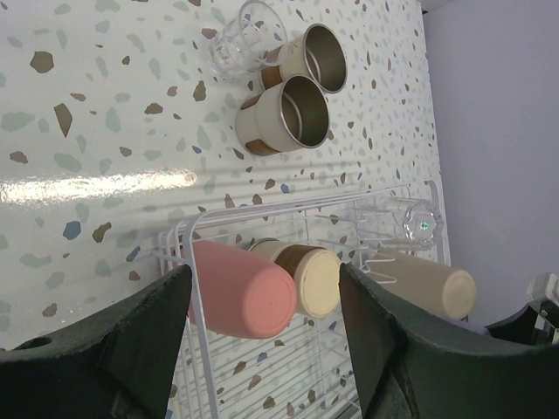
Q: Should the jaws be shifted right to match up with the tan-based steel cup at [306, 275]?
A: yes
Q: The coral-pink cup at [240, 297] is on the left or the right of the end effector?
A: left
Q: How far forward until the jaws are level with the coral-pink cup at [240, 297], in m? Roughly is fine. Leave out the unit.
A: 0.03
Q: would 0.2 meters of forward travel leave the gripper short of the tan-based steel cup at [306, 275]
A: no
